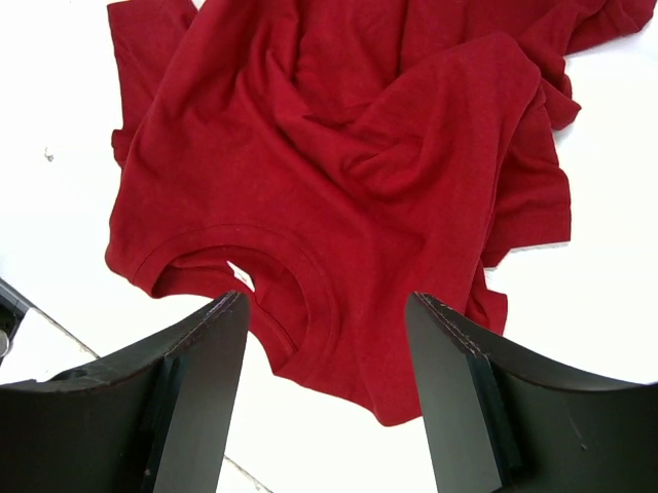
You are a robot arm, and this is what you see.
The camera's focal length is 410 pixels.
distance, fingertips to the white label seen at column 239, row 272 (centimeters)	21.3
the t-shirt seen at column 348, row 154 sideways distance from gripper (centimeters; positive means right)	1.6
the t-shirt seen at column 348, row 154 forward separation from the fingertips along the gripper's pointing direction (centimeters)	16.6
